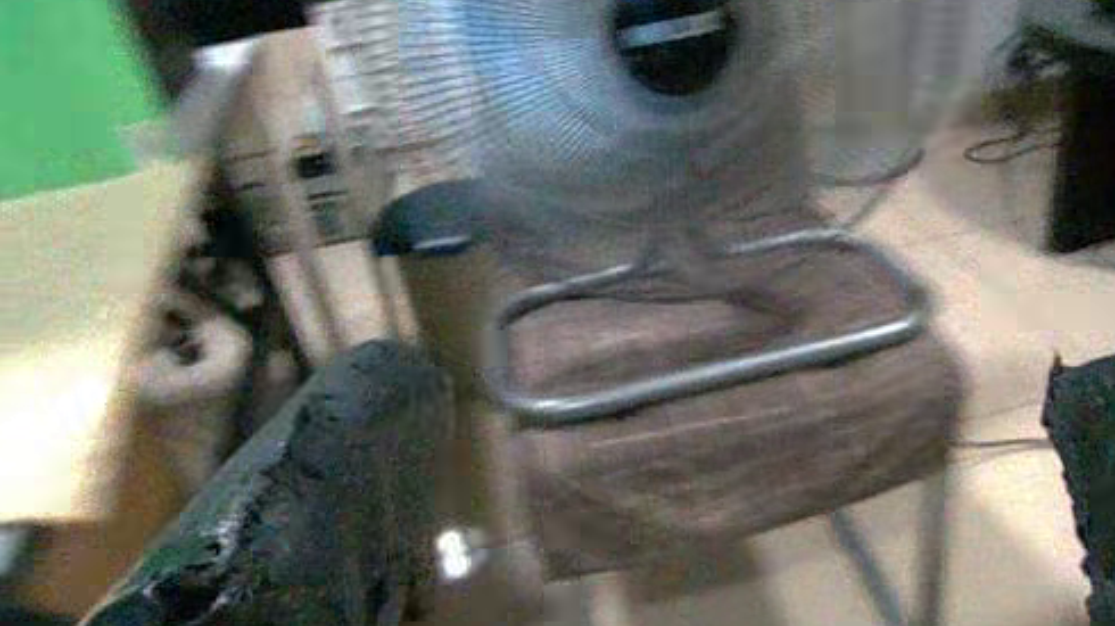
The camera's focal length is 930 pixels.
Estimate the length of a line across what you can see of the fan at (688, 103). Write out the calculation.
True span ≈ 44.1 cm
Edges: (392, 103), (945, 103)
Span in the image = 945 - 392 = 553 px
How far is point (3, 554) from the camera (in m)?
0.293
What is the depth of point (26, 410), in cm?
35.4
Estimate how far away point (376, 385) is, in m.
0.082
